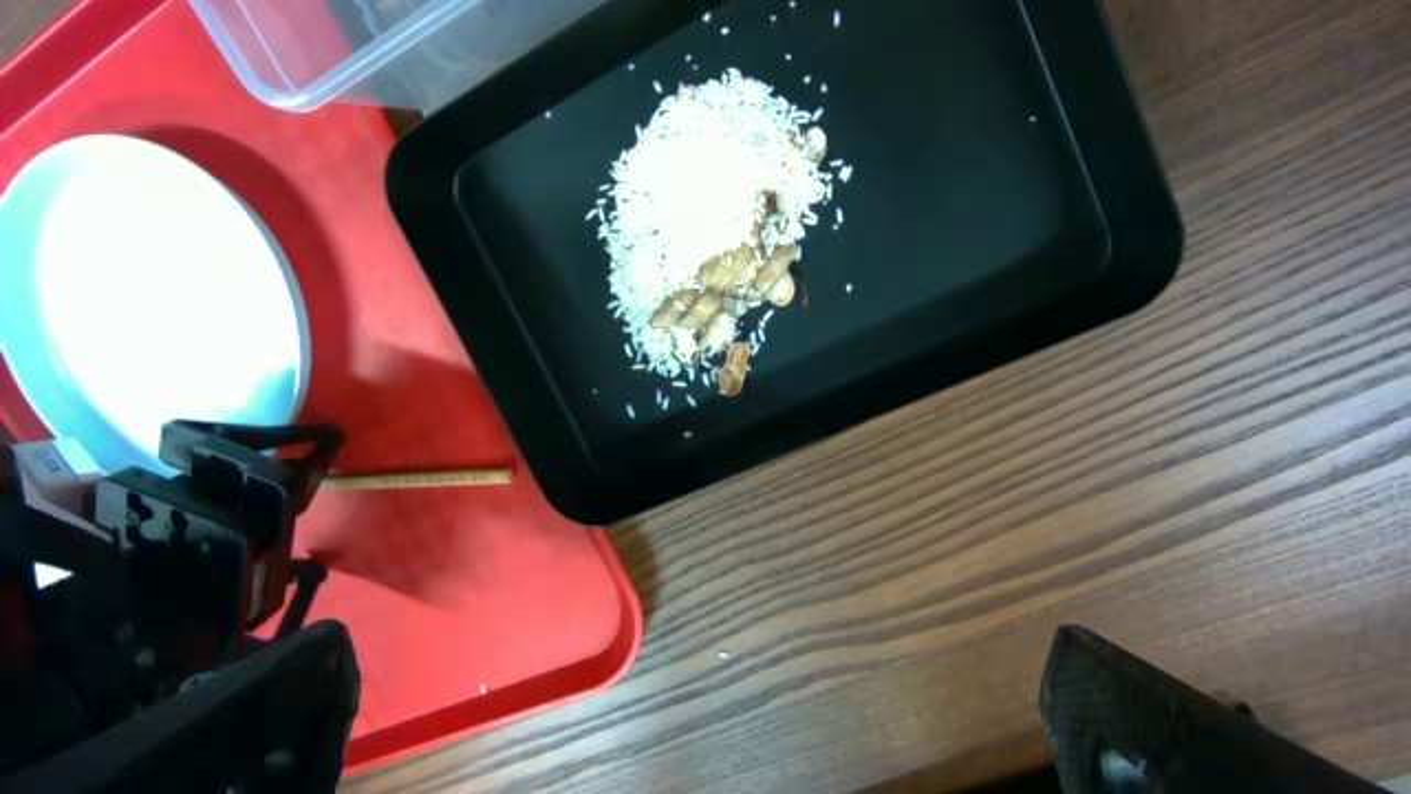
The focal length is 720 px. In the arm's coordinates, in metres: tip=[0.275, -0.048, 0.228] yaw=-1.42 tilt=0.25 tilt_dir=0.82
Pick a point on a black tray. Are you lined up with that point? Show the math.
Black tray: pixel (1006, 241)
Spot straight below the gripper: (784, 356)
Gap right in the picture ~ 0.089 m
Gap up in the picture ~ 0.051 m
Picture right, in the arm's axes = (cos(yaw), sin(yaw)) = (cos(-1.42), sin(-1.42)) = (0.150, -0.989)
Picture up, in the arm's axes = (-sin(yaw), cos(yaw)) = (0.989, 0.150)
Move = gap right * picture right + gap up * picture up = 0.089 * (0.150, -0.989) + 0.051 * (0.989, 0.150) = (0.064, -0.080) m
New position = tip + move = (0.275, -0.048) + (0.064, -0.080) = (0.339, -0.128) m
Length of the move = sqrt(0.064**2 + (-0.080)**2) = 0.102 m
Lined up (within 0.02 m)? 0.102 >= 0.02, so no
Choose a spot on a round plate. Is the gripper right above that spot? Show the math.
Round plate: pixel (155, 320)
Spot straight below the gripper: (784, 356)
Gap right in the picture ~ -0.331 m
Gap up in the picture ~ 0.006 m
Picture right, in the arm's axes = (cos(yaw), sin(yaw)) = (cos(-1.42), sin(-1.42)) = (0.150, -0.989)
Picture up, in the arm's axes = (-sin(yaw), cos(yaw)) = (0.989, 0.150)
Move = gap right * picture right + gap up * picture up = -0.331 * (0.150, -0.989) + 0.006 * (0.989, 0.150) = (-0.044, 0.328) m
New position = tip + move = (0.275, -0.048) + (-0.044, 0.328) = (0.231, 0.280) m
Length of the move = sqrt((-0.044)**2 + 0.328**2) = 0.331 m
Lined up (within 0.02 m)? 0.331 >= 0.02, so no
